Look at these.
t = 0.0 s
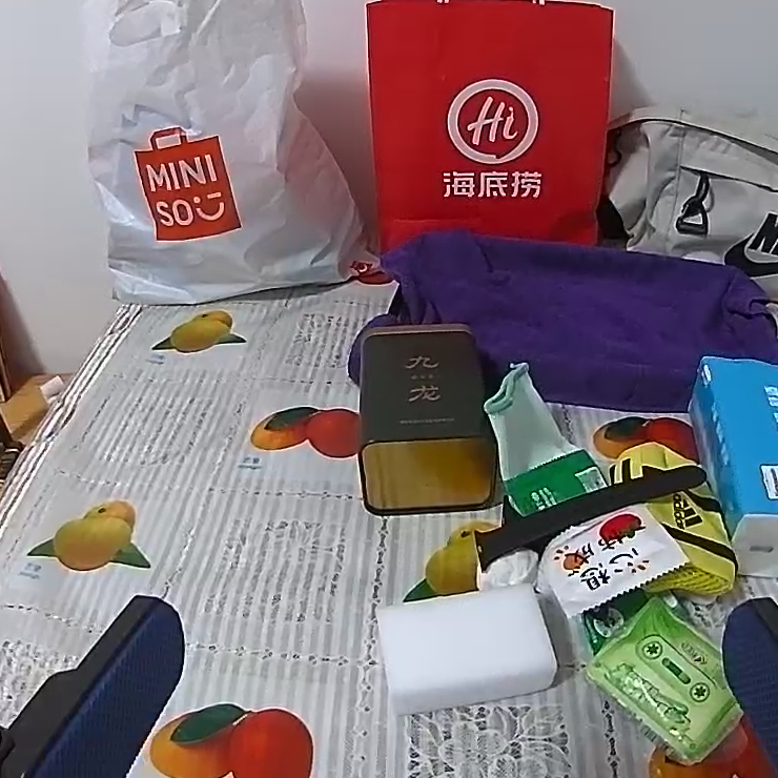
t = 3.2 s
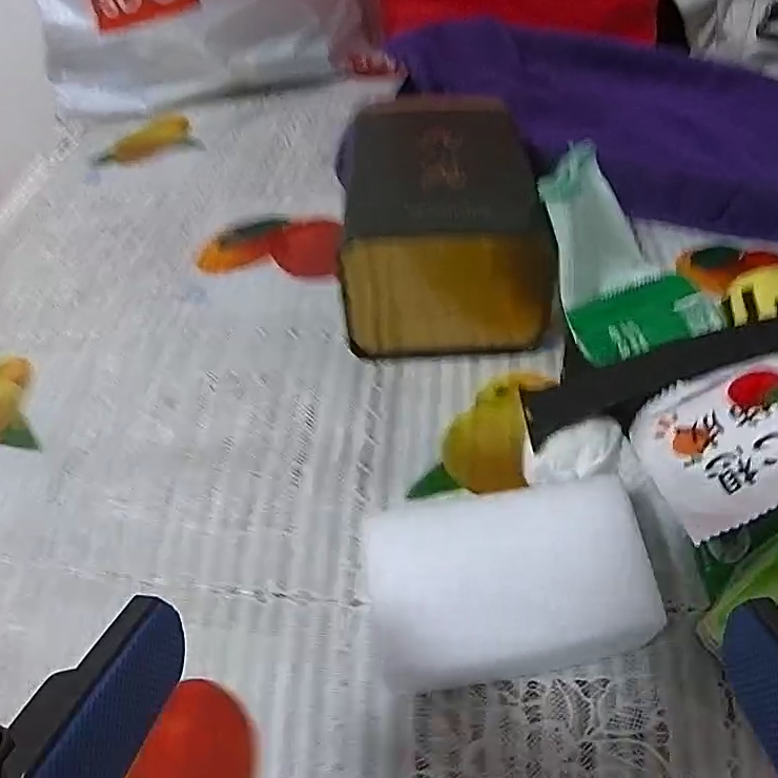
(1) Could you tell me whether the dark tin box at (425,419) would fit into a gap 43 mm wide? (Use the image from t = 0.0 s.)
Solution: No.
